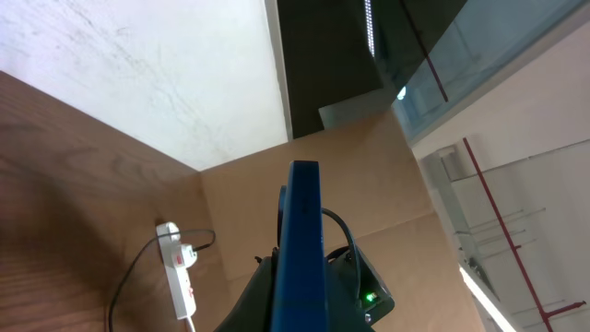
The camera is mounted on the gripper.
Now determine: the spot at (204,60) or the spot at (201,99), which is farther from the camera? the spot at (201,99)
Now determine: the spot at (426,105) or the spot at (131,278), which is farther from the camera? the spot at (426,105)
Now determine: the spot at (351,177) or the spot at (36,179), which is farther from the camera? the spot at (351,177)
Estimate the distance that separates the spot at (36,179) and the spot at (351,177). 88cm
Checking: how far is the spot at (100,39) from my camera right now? 38cm
